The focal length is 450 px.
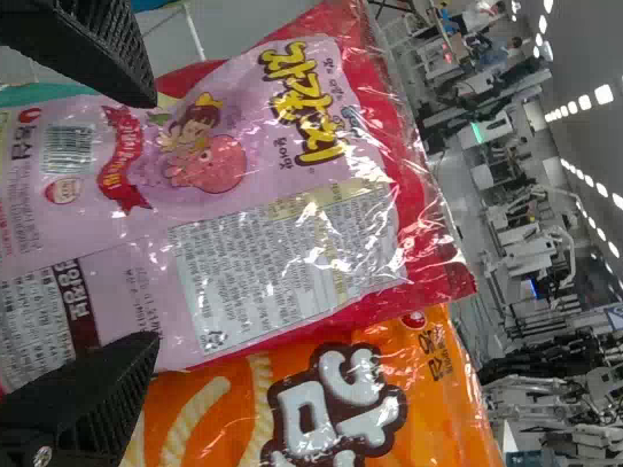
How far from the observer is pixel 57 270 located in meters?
0.186

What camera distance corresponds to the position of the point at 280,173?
205 mm

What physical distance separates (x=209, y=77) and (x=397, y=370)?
0.173 meters

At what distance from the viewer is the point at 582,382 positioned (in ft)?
10.400

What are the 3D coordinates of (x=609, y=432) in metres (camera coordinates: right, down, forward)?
(2.051, 1.371, 3.015)

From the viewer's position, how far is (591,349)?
3.362 meters

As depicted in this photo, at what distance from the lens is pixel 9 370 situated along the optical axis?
18.6 centimetres

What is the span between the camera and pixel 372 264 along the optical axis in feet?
0.709

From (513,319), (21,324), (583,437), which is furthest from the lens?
(513,319)

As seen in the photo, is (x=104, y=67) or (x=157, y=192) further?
(x=157, y=192)

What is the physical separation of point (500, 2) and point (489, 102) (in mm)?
3087

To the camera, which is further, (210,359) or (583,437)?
(583,437)

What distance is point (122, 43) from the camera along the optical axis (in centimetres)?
12.9

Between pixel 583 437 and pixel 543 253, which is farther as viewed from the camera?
pixel 543 253

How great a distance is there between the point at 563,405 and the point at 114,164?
3.663 metres

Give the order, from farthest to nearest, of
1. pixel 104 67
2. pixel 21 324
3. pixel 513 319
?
1. pixel 513 319
2. pixel 21 324
3. pixel 104 67

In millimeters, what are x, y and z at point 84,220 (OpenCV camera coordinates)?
(-92, -5, 188)

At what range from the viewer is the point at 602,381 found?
316.3 cm

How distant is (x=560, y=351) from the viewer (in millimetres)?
3387

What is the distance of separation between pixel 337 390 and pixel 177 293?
87 millimetres

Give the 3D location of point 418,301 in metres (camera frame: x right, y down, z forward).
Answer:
(0.053, 0.034, 0.225)

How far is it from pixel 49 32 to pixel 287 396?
0.169 meters

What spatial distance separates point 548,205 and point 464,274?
7.038 m
